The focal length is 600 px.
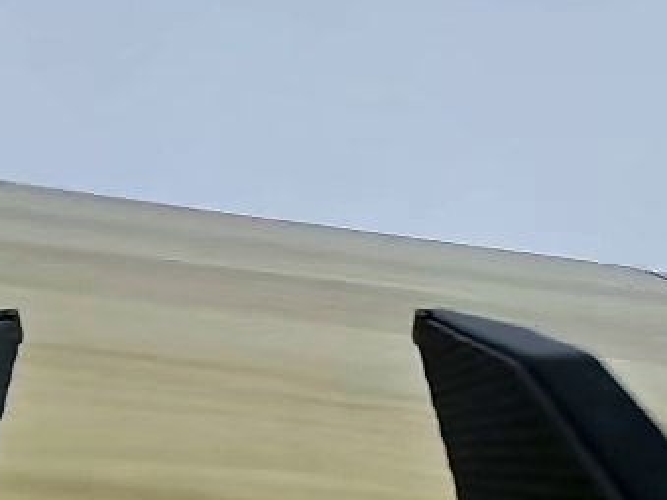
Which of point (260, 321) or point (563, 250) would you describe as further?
point (563, 250)

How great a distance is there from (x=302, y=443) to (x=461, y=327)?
0.20 meters

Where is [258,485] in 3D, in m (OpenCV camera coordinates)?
(-0.030, 0.096, 0.240)

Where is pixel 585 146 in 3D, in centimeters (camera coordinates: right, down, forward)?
(22.5, -9.4, 60.6)

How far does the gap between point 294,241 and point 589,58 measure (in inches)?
11.77

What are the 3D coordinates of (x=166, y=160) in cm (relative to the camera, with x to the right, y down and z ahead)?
(-15.4, -8.4, 53.9)

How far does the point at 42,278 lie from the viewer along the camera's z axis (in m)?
0.38

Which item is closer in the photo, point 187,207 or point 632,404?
point 632,404

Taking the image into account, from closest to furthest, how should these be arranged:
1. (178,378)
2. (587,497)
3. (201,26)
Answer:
(587,497), (178,378), (201,26)

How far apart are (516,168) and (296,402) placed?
37.9 cm

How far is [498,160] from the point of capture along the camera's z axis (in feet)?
1.96

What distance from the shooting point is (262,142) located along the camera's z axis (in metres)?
0.55

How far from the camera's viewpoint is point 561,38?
566mm

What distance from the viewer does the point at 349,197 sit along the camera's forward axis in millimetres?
584

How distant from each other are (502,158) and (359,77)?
6.17 inches

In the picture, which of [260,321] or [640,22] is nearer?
[260,321]

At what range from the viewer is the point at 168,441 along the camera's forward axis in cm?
25.2

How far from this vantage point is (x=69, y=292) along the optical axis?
367 millimetres

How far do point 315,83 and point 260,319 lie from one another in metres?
0.24

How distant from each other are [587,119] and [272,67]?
289mm

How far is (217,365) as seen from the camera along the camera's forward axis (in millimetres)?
328

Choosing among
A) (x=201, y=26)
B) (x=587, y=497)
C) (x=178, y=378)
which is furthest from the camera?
(x=201, y=26)

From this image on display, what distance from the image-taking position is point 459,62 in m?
0.56
